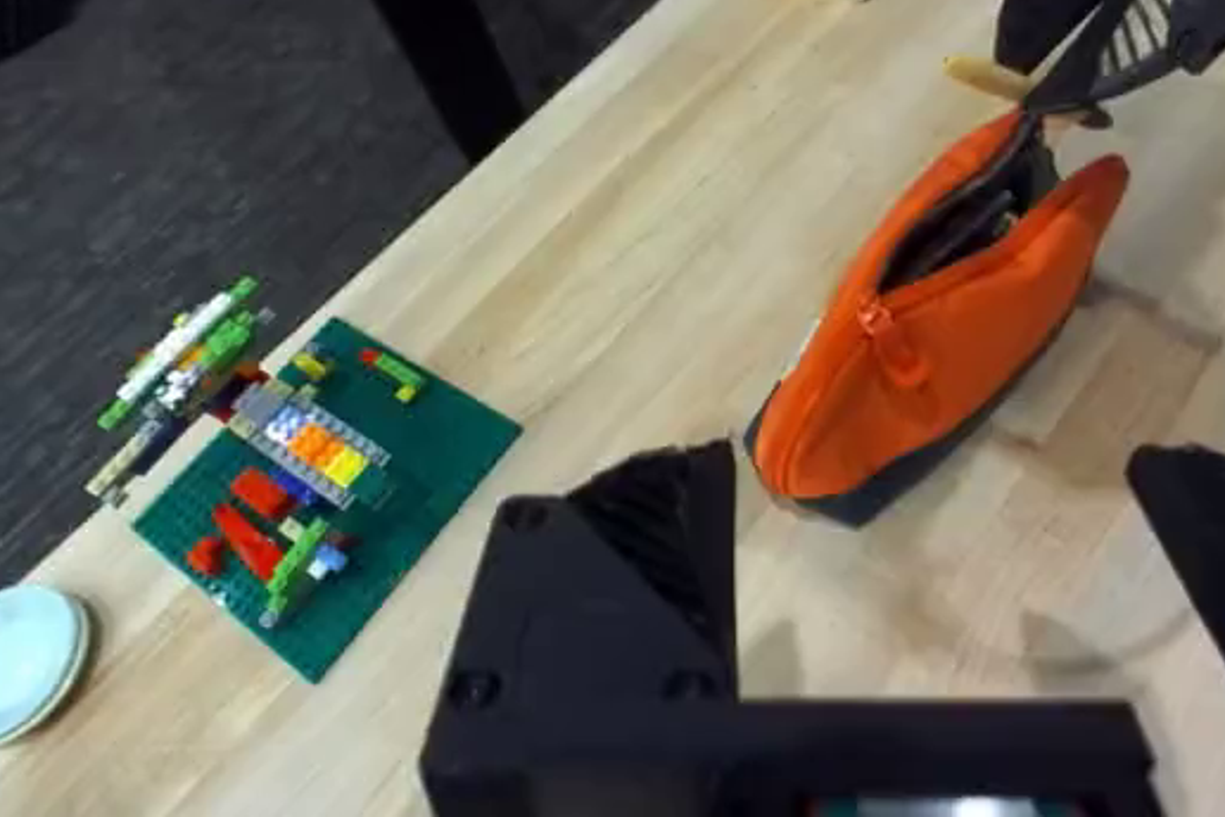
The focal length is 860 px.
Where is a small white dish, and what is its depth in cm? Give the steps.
Location: (20, 661)
Edges: (39, 583), (39, 725)
Size in the image = 725 − 583 = 142 px
Real size ≈ 7.4 cm
Depth = focal length × real size ÷ size in the image = 860 × 7.4 ÷ 142 = 44.8 cm
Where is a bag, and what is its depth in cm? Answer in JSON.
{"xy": [934, 366], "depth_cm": 38.0}
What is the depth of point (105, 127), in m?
2.17
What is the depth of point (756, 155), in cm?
55.4
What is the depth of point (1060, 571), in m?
0.40
